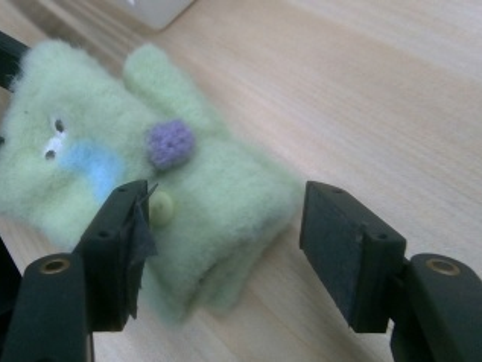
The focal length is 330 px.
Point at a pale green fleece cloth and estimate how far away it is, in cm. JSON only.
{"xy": [234, 193], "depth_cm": 11.2}
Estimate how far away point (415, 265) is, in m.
0.06
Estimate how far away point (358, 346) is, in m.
0.10
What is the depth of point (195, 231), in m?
0.11
